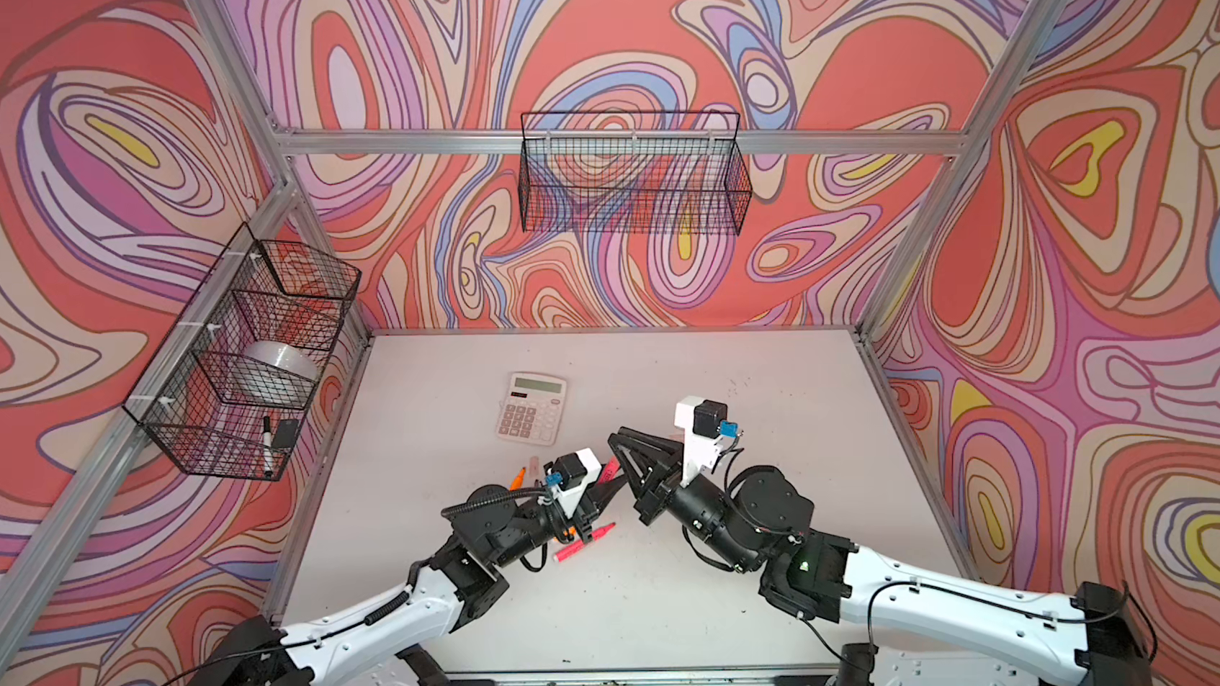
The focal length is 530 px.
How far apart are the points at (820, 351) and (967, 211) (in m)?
0.393
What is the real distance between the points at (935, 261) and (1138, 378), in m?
0.471
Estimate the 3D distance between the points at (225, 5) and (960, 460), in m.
1.408
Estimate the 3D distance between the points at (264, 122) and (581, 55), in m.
0.533
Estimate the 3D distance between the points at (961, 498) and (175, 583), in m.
1.264
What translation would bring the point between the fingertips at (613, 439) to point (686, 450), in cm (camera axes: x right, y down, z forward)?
7.3, 0.2, -8.6
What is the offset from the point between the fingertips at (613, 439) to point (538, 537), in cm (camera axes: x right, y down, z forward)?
-9.1, 12.0, 0.5
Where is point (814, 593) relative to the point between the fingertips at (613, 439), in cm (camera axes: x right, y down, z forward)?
18.9, 13.5, -12.7
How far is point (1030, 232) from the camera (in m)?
0.817
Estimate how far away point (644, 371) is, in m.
1.163
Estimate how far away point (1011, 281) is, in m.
0.849
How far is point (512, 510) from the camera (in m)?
0.579
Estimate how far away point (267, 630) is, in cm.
44.5
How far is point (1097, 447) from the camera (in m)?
0.701
